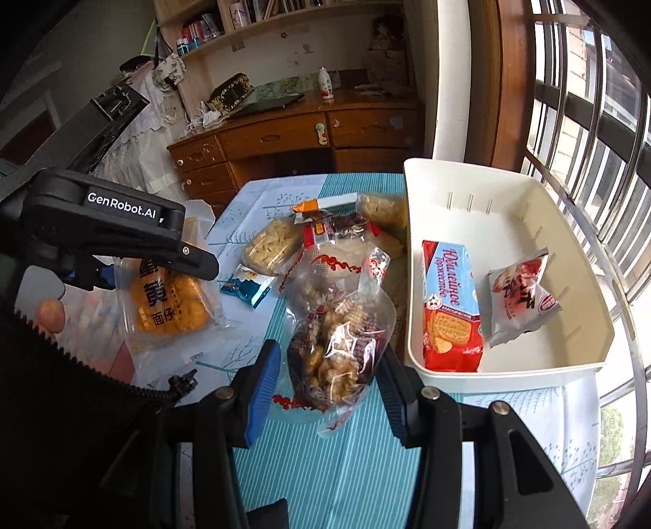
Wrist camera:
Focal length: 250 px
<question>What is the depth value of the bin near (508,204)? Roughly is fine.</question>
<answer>13 inches</answer>
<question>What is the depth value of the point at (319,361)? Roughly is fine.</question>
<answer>4 inches</answer>
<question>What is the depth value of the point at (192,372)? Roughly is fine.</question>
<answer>10 inches</answer>
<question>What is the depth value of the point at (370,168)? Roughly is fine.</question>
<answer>35 inches</answer>
